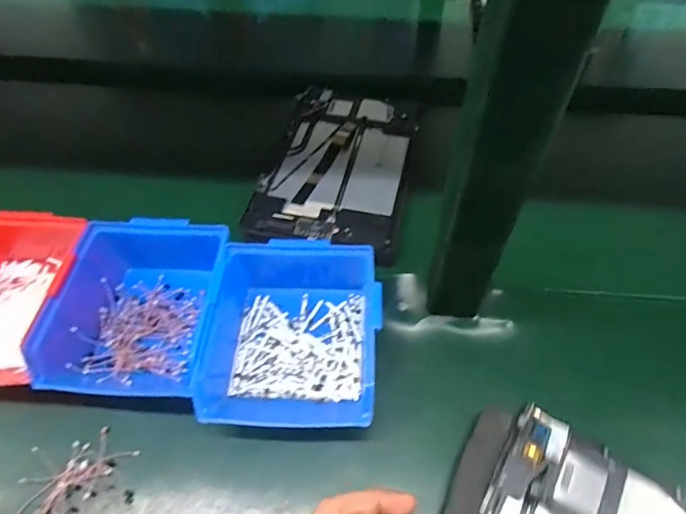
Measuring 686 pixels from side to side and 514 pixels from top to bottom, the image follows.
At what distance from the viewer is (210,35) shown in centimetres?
132.7

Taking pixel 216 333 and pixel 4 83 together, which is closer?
pixel 216 333

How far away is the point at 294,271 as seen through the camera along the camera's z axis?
414mm

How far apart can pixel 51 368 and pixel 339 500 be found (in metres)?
0.232

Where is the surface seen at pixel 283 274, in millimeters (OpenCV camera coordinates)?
(-54, 16, 413)

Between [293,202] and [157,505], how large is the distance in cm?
28.1

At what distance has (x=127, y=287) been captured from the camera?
0.419m

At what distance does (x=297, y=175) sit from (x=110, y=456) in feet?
0.999

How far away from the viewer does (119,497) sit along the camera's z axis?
0.323m

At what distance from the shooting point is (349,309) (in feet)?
1.306

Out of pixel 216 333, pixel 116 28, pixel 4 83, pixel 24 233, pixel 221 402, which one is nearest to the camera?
pixel 221 402

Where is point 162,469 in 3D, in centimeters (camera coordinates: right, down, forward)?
(-13.2, 15.6, 33.5)

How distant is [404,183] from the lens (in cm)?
47.2

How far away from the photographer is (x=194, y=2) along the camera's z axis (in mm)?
1237

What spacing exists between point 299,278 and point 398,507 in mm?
206

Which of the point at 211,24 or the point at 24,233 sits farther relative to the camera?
the point at 211,24

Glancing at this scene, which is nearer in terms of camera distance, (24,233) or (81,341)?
(81,341)

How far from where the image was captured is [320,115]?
1.774 feet

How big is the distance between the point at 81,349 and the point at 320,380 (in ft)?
0.637

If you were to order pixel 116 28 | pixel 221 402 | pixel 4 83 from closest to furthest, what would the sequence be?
pixel 221 402 → pixel 4 83 → pixel 116 28

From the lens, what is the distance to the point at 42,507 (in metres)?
0.319

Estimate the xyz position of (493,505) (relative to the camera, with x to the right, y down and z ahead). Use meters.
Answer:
(0.098, 0.161, 0.286)
